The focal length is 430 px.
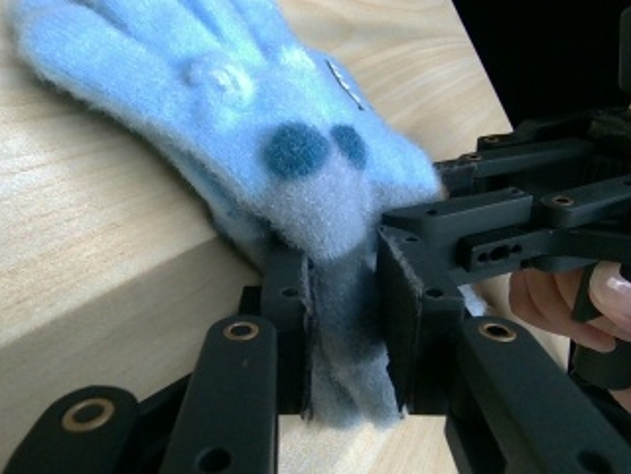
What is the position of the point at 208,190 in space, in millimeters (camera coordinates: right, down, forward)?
(-22, -10, 88)

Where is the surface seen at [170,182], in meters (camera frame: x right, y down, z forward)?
(-0.034, -0.013, 0.098)

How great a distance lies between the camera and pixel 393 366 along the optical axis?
0.278 feet

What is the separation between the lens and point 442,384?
75 millimetres

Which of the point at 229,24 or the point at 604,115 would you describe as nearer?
the point at 229,24

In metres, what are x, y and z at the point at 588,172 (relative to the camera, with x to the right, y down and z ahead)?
(0.095, -0.022, 0.151)

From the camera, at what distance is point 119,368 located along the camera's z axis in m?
0.08

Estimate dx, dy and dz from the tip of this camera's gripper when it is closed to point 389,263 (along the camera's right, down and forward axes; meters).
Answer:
(0.008, -0.001, -0.025)

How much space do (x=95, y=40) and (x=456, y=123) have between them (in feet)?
0.77

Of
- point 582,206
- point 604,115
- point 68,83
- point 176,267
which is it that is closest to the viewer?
point 68,83

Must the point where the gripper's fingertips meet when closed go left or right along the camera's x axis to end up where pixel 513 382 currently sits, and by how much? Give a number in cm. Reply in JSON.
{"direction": "right", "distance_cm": 1.9}

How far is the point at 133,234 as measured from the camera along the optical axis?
8.9cm

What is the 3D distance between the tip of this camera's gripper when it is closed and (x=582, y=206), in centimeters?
6.5

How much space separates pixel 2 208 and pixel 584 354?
216mm

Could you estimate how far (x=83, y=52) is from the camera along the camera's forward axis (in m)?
0.07

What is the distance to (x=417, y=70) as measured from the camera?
24.5 cm

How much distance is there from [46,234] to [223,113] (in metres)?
0.04

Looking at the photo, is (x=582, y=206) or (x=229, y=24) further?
(x=582, y=206)

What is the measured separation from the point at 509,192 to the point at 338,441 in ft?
0.26

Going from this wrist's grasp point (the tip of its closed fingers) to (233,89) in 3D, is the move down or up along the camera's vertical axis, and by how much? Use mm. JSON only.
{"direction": "up", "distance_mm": 35}

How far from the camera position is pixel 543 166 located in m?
0.15

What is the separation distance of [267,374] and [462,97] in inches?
11.15

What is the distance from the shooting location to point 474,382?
62mm

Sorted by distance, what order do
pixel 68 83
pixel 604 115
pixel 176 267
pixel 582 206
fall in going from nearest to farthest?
1. pixel 68 83
2. pixel 176 267
3. pixel 582 206
4. pixel 604 115

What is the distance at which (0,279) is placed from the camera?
0.227ft

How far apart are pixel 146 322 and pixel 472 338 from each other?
0.06 meters

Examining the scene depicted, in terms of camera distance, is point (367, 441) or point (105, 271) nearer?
point (105, 271)
